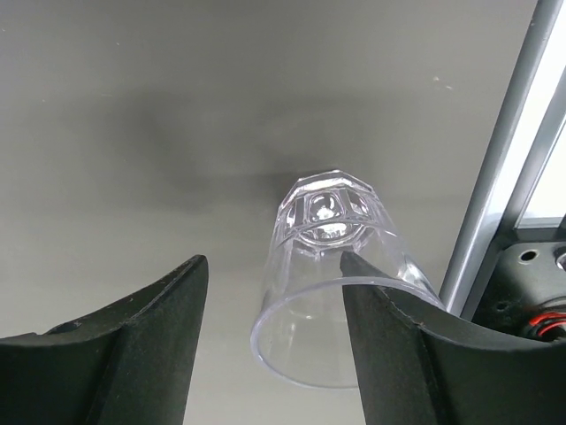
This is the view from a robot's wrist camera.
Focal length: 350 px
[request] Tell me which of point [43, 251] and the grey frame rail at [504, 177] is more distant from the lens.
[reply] Point [43, 251].
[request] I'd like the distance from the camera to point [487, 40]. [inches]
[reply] 4.8 inches.
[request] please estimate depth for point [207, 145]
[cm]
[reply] 14.8 centimetres.
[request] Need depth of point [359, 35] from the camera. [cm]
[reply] 12.2 centimetres.
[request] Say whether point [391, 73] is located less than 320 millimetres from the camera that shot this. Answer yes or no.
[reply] Yes.
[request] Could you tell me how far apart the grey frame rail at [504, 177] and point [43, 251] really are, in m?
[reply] 0.237 metres.
